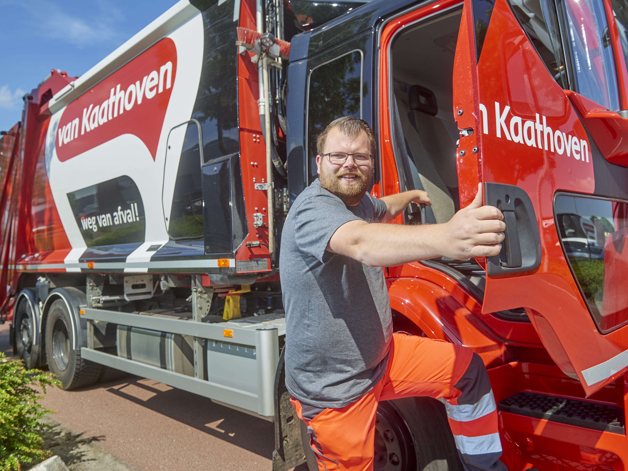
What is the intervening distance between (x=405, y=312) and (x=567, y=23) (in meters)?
1.37

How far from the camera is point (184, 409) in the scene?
4370 mm

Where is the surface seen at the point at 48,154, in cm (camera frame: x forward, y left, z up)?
(557, 320, 98)

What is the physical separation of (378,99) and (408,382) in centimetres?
135

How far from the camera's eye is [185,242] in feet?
11.3

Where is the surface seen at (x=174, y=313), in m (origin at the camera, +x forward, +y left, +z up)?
(4.07, 1.22, -0.69)

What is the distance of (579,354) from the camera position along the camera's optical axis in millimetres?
1510

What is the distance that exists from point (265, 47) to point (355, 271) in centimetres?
177

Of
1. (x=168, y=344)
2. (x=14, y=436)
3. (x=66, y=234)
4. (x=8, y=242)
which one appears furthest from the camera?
(x=8, y=242)

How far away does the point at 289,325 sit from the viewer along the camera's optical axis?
5.94ft

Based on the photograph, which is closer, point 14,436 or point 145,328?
point 14,436

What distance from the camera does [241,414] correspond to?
13.9ft

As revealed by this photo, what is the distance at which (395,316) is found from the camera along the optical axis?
2.32m

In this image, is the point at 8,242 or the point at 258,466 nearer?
the point at 258,466

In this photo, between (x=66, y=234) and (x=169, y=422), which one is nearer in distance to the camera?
(x=169, y=422)

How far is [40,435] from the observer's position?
3.49m

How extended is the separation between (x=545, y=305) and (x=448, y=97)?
2.44 meters

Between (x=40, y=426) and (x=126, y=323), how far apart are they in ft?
3.19

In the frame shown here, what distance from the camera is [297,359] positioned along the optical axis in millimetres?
1782

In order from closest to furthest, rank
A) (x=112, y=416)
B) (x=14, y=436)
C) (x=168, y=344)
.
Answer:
(x=14, y=436)
(x=168, y=344)
(x=112, y=416)

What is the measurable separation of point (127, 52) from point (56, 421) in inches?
132

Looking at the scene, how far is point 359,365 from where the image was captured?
1.69m

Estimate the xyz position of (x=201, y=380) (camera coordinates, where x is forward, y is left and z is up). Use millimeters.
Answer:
(3113, 754, -974)
